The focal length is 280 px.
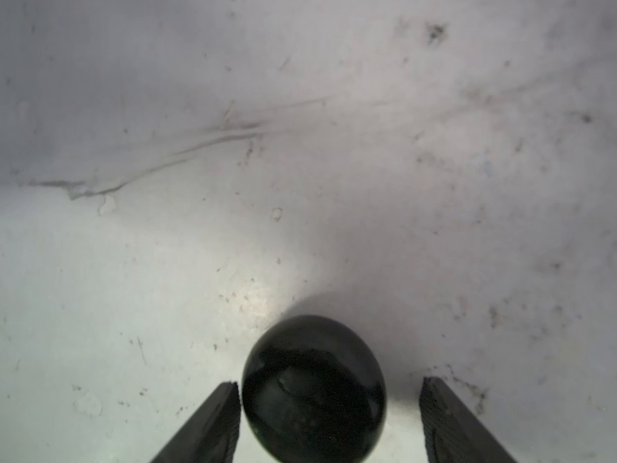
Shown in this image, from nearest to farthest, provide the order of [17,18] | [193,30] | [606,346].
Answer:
[606,346] < [193,30] < [17,18]

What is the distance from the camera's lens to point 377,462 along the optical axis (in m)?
0.10

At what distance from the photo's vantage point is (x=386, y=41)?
8.6cm

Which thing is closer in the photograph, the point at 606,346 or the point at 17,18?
the point at 606,346

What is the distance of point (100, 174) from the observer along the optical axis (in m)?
0.12

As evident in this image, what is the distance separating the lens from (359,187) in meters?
0.09

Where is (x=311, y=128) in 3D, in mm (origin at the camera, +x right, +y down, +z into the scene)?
(1, -33, 96)

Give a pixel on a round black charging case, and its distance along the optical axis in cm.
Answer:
(314,394), 8.4 cm

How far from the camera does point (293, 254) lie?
10.4cm

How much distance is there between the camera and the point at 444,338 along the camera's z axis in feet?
0.30

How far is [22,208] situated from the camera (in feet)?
0.46

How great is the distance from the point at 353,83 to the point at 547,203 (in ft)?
0.22

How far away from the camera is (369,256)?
0.10m

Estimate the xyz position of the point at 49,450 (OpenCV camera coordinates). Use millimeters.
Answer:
(-135, 107, 158)

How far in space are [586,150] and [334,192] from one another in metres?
0.07

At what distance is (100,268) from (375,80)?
0.13m

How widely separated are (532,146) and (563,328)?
0.05 m

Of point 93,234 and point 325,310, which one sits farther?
point 93,234
